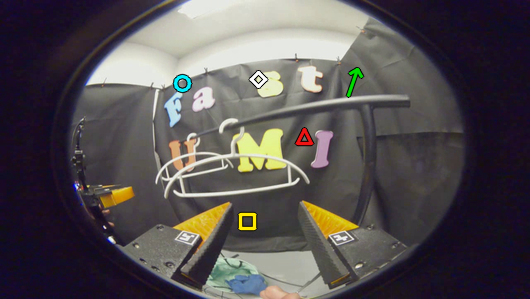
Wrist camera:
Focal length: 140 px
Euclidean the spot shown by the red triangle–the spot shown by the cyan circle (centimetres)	118.4
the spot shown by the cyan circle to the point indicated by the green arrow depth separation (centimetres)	28.3
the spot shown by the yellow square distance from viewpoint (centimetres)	92.7
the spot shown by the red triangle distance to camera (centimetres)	85.9
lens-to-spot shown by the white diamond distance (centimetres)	87.2
